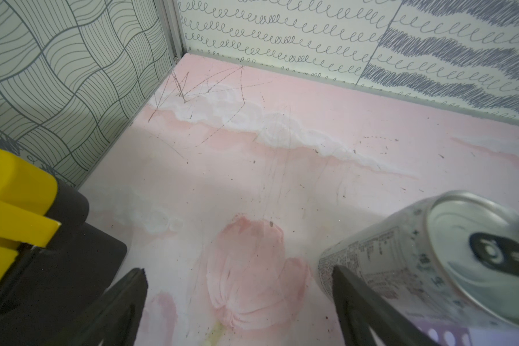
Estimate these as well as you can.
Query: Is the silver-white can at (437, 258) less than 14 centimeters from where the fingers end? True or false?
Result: True.
